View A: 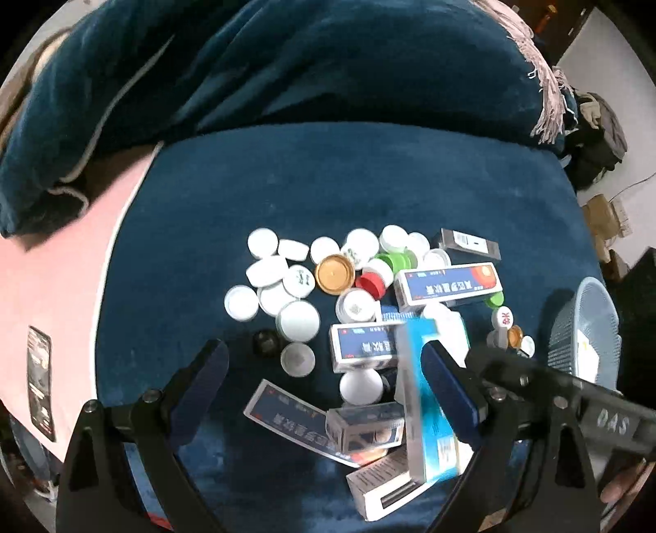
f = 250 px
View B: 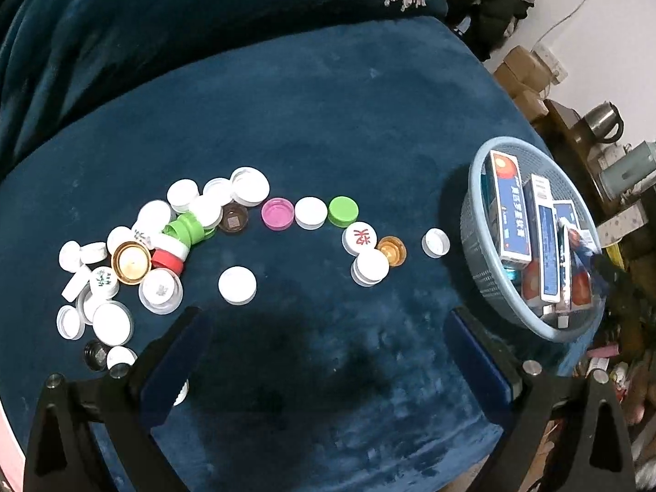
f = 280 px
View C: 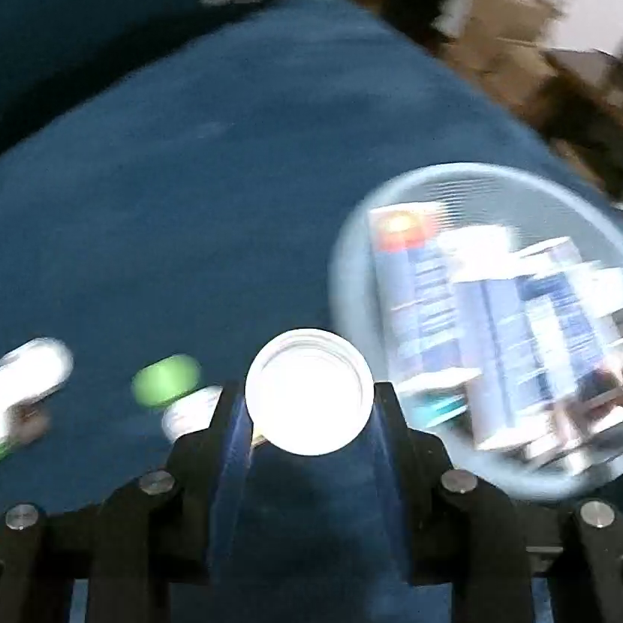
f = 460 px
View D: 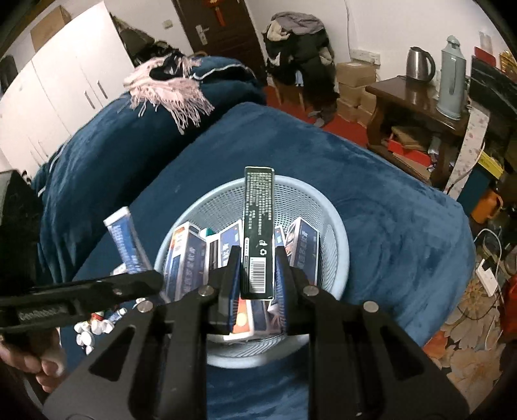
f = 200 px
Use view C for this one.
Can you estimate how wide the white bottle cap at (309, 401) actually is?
Around 3.3 centimeters across.
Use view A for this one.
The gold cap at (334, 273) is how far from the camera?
It's 25.3 centimeters away.
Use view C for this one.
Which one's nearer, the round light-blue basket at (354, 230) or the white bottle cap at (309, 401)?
The white bottle cap.
